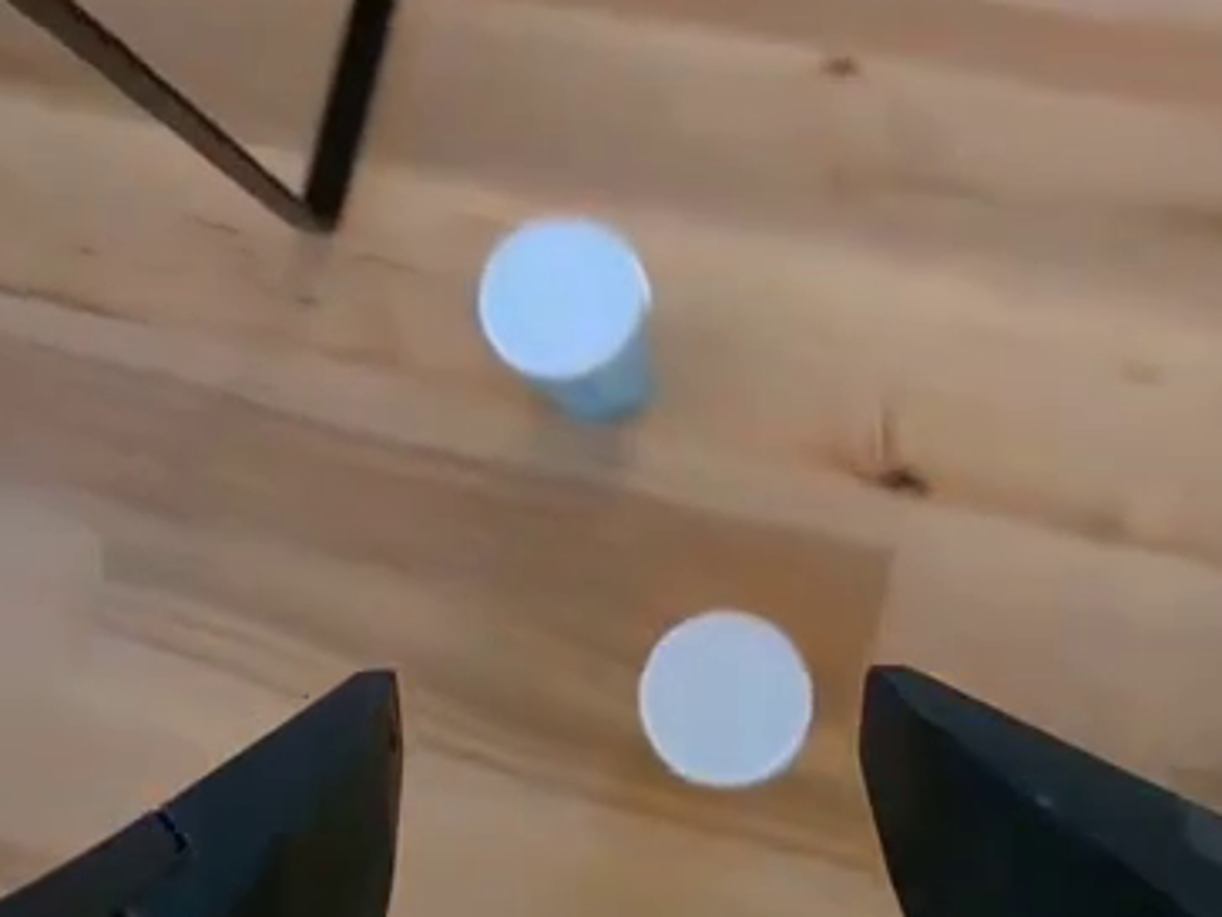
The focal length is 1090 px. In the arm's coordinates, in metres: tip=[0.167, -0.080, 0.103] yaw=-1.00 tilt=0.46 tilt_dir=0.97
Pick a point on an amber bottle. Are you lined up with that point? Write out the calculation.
Amber bottle: pixel (730, 693)
Going straight down, the gripper lands at: (688, 668)
Error right in the picture ≈ 0.006 m
Error up in the picture ≈ -0.003 m
Picture right, in the arm's axes = (cos(yaw), sin(yaw)) = (cos(-1.00), sin(-1.00)) = (0.540, -0.841)
Picture up, in the arm's axes = (-sin(yaw), cos(yaw)) = (0.841, 0.540)
Move = error right × picture right + error up × picture up = 0.006 × (0.540, -0.841) + (-0.003) × (0.841, 0.540) = (0.001, -0.007) m
Goal = tip + move = (0.167, -0.080) + (0.001, -0.007) = (0.168, -0.087) m
Length of the move = √(0.001² + (-0.007)²) = 0.007 m
Lined up (within 0.02 m)? 0.007 < 0.02, so yes
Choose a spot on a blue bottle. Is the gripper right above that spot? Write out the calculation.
Blue bottle: pixel (565, 300)
Going straight down, the gripper lands at: (688, 668)
Error right in the picture ≈ -0.018 m
Error up in the picture ≈ 0.058 m
Picture right, in the arm's axes = (cos(yaw), sin(yaw)) = (cos(-1.00), sin(-1.00)) = (0.540, -0.841)
Picture up, in the arm's axes = (-sin(yaw), cos(yaw)) = (0.841, 0.540)
Move = error right × picture right + error up × picture up = -0.018 × (0.540, -0.841) + 0.058 × (0.841, 0.540) = (0.039, 0.046) m
Goal = tip + move = (0.167, -0.080) + (0.039, 0.046) = (0.206, -0.034) m
Length of the move = √(0.039² + 0.046²) = 0.060 m
Lined up (within 0.02 m)? 0.060 ≥ 0.02, so no
